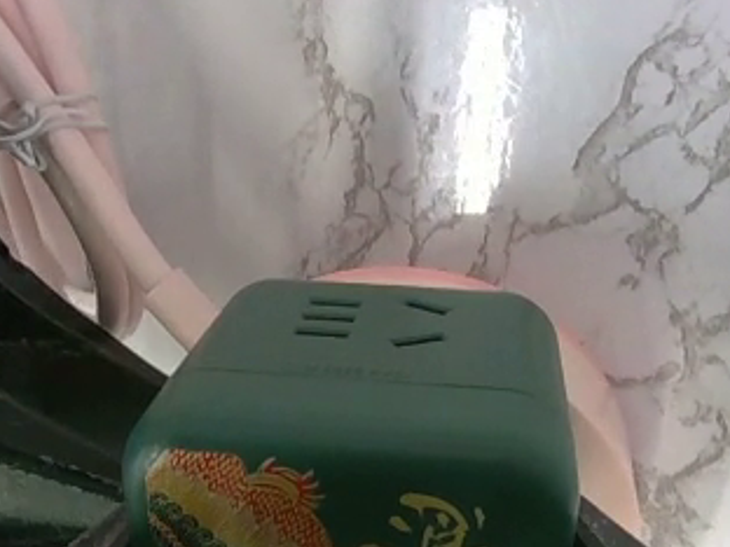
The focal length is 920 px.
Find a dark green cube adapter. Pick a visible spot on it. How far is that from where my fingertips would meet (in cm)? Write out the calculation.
Where the fingertips would meet: at (355, 513), depth ≈ 14.9 cm
Dark green cube adapter: at (354, 487), depth ≈ 10.9 cm
Forward = object depth − fingertip depth = 10.9 − 14.9 = -4.0 cm
Right of the fingertips ≈ 0.0 cm
Down from the fingertips ≈ -0.9 cm
Distance = √(forward² + right² + down²) = √((-4.0)² + 0.0² + (-0.9)²) = 4.1 cm
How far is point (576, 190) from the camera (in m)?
0.192
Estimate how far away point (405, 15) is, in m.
0.196
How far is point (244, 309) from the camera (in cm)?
13.8
